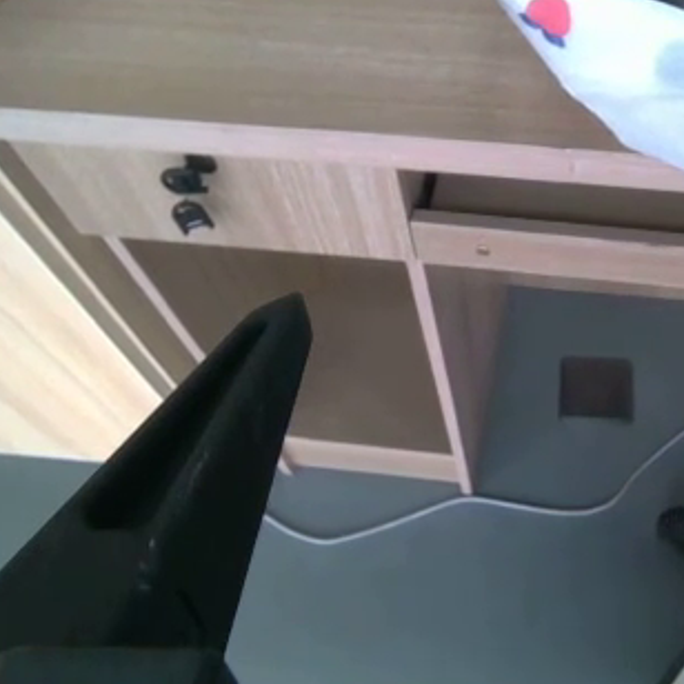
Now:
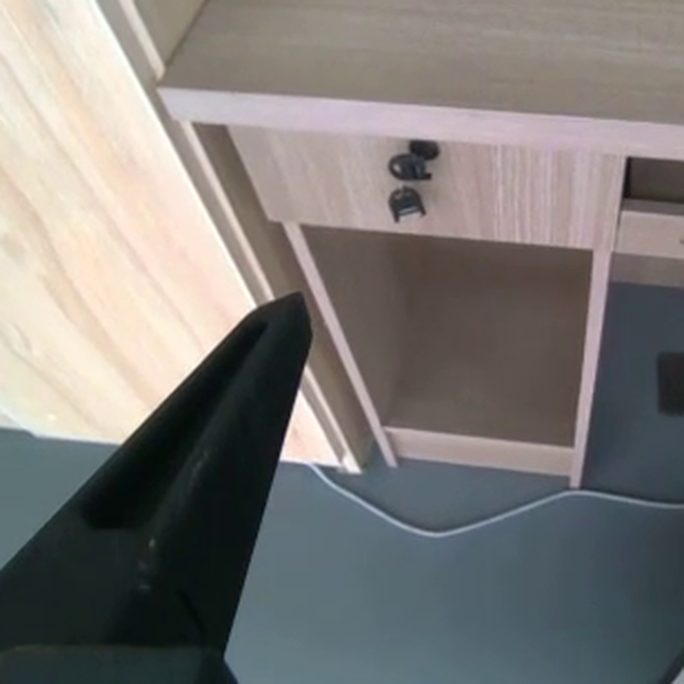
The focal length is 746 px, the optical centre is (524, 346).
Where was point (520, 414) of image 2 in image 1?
[404, 421]
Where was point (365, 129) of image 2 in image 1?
[136, 144]
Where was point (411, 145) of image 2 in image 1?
[187, 159]
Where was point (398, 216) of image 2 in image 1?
[187, 229]
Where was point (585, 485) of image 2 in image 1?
[476, 491]
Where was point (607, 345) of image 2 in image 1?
[511, 350]
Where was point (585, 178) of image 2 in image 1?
[363, 191]
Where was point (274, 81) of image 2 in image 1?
[36, 96]
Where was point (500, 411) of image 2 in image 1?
[384, 419]
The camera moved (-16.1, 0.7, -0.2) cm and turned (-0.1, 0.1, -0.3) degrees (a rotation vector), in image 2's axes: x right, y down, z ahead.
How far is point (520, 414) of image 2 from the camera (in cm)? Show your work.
Same point in image 1: (404, 421)
Lens distortion: small
Corrected for the turn = (404, 421) rotated by (0.1, -0.1, 0.3) degrees = (402, 419)
Parallax in x = 402 − 520 = -118 px
Pixels from centre = 402 − 524 = -122 px
Depth = (focal length × move right − pixels from centre × move ahead) ÷ parallax = (746 × (-16.1) − (-122) × (-0.2)) ÷ (-118) = (-12010.6 − 24.4) ÷ (-118) = -12035 ÷ (-118) = 102.0 cm
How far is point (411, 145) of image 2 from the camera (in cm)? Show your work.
Same point in image 1: (187, 159)
Lens distortion: small
Corrected for the turn = (187, 159) rotated by (0.1, -0.1, 0.3) degrees = (186, 156)
Parallax in x = 186 − 411 = -225 px
Pixels from centre = 186 − 524 = -338 px
Depth = (focal length × move right − pixels from centre × move ahead) ÷ parallax = (746 × (-16.1) − (-338) × (-0.2)) ÷ (-225) = (-12010.6 − 67.6) ÷ (-225) = -12078.2 ÷ (-225) = 53.7 cm
